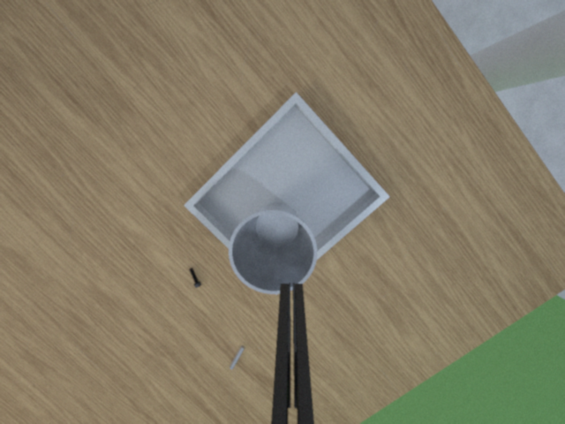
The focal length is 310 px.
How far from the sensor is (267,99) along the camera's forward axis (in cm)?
32.3

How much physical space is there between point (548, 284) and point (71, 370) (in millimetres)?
592

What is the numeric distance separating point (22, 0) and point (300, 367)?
427 millimetres

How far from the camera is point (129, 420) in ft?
1.377

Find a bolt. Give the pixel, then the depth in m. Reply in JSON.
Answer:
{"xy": [195, 278], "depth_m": 0.365}

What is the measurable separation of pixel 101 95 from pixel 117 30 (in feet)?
0.218

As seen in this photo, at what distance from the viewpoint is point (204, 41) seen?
0.313m

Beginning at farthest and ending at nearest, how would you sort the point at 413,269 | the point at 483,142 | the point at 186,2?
the point at 413,269 → the point at 483,142 → the point at 186,2

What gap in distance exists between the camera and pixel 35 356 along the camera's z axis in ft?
1.316

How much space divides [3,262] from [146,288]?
6.77 inches

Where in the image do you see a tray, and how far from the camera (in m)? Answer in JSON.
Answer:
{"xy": [290, 179], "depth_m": 0.338}

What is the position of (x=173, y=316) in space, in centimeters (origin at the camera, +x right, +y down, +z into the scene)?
(-13.3, 12.8, 38.3)

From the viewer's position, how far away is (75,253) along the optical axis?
368 millimetres

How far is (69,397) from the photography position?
1.359 feet

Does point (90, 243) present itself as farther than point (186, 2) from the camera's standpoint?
Yes

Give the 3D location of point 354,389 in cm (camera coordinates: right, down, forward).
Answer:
(9.1, 22.5, 39.9)

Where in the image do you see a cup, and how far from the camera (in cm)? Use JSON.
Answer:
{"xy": [273, 249], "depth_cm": 34.6}

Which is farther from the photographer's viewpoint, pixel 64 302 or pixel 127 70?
pixel 64 302

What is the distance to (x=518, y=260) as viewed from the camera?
355mm

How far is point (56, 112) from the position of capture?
1.090 feet
